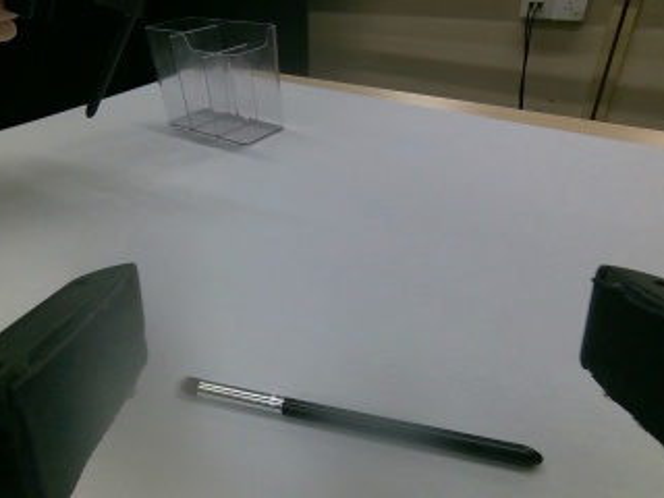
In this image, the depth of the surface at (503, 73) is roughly 1473 millimetres.
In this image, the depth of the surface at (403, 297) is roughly 254 millimetres.
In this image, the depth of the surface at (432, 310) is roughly 245 millimetres.
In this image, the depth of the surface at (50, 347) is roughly 59 millimetres.
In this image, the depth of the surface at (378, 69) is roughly 1695 millimetres.
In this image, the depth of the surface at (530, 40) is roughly 1389 millimetres.
